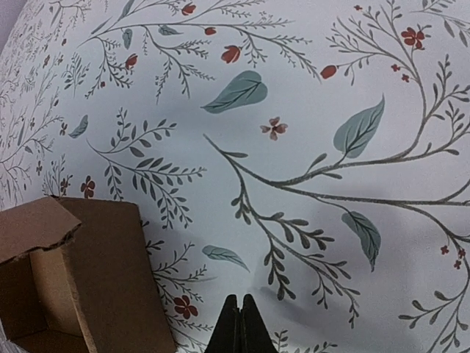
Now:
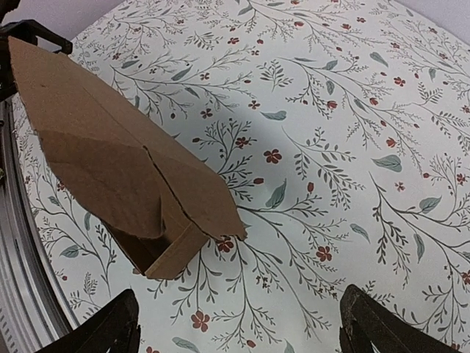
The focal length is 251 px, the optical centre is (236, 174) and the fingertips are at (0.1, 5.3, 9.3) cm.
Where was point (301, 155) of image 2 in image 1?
[110, 167]
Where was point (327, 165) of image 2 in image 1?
[141, 164]
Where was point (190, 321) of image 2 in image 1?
out of view
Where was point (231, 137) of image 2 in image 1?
[57, 186]
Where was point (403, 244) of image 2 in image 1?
[323, 247]
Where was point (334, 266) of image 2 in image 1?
[207, 322]
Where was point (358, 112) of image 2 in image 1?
[165, 44]
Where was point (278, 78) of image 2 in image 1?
[78, 74]
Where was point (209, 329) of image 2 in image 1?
out of view
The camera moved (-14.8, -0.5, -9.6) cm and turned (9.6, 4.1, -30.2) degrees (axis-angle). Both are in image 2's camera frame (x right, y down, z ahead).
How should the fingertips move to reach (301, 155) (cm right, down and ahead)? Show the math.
Same point in image 1: (110, 167)
Lens distortion: large, but it mostly cancels out here
Corrected for the turn = (110, 167) rotated by (-9.6, -4.1, 30.2) degrees = (100, 139)
Shift in x = 100 − 301 = -201 px
Pixels from centre = 100 − 236 = -136 px
Depth = (focal length × move right − pixels from centre × move ahead) ÷ shift = (251 × (-14.8) − (-136) × (-9.6)) ÷ (-201) = (-3714.8 − 1305.6) ÷ (-201) = -5020.4 ÷ (-201) = 25.0 cm
Right of the camera ≈ 6.7 cm
Down from the camera ≈ -2.0 cm
From the fingertips = (right, down, depth) − fingertips = (6.7, -2.0, 25.0) − (0.1, 5.3, 9.3) = (6.6, -7.3, 15.7) cm
Between the fingers? no
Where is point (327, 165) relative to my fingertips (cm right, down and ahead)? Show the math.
Same point in image 1: (141, 164)
Lens distortion: small
Corrected for the turn = (141, 164) rotated by (-9.6, -4.1, 30.2) degrees = (129, 152)
Shift in x = 129 − 327 = -198 px
Pixels from centre = 129 − 236 = -107 px
Depth = (focal length × move right − pixels from centre × move ahead) ÷ shift = (251 × (-14.8) − (-107) × (-9.6)) ÷ (-198) = (-3714.8 − 1027.2) ÷ (-198) = -4742 ÷ (-198) = 23.9 cm
Right of the camera ≈ 9.2 cm
Down from the camera ≈ -0.9 cm
From the fingertips = (right, down, depth) − fingertips = (9.2, -0.9, 23.9) − (0.1, 5.3, 9.3) = (9.1, -6.2, 14.6) cm
Between the fingers? no
